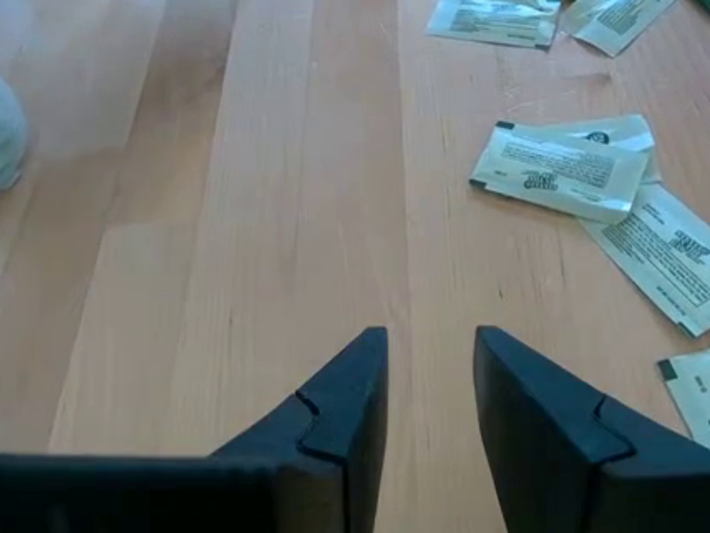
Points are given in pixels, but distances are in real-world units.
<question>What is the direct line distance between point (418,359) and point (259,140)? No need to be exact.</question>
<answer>13 cm</answer>
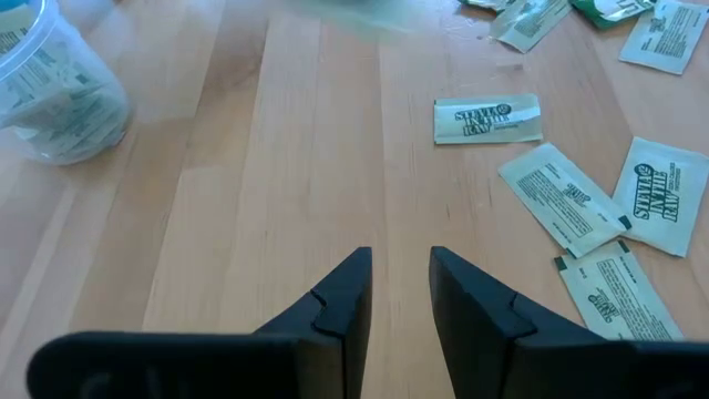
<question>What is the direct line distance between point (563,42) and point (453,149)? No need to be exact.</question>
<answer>11 cm</answer>
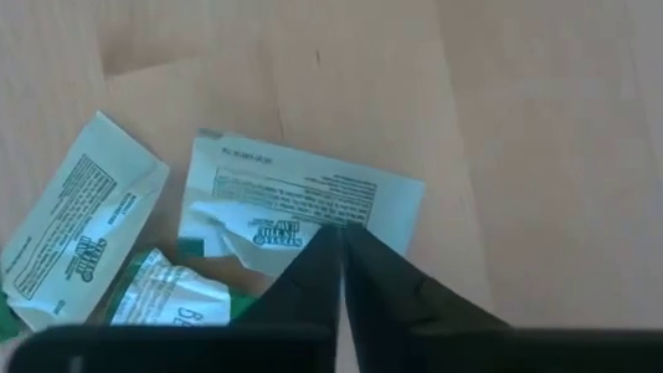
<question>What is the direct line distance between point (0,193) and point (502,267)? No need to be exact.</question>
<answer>13 cm</answer>
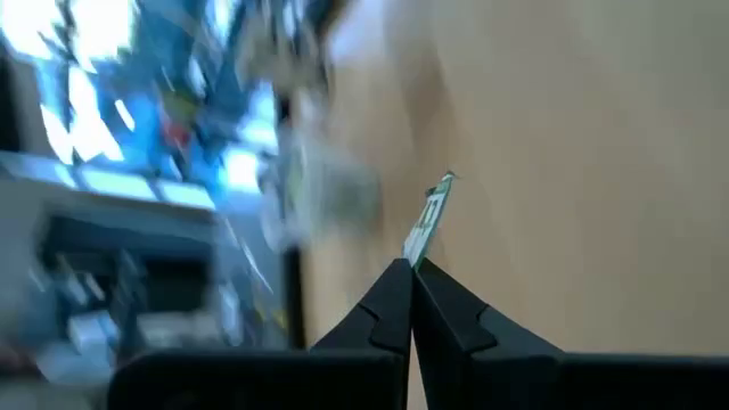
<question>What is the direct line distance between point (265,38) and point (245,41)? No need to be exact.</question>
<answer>3 cm</answer>
